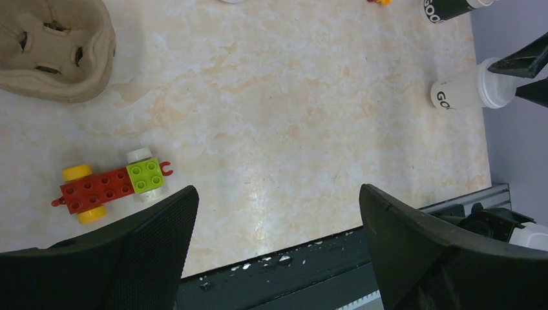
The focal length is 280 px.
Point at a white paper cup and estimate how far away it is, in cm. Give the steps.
Location: (476, 88)
Edge pixels: (466, 70), (482, 106)
Span in pixels = √((482 − 466)² + (106 − 70)²) = 39 px
Physical span ≈ 7.1 cm
Distance = focal length × physical span / span in pixels = 280 × 7.1 / 39 = 51.0 cm
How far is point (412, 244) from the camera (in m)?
0.090
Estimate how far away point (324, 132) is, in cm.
47.0
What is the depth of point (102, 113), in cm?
32.7
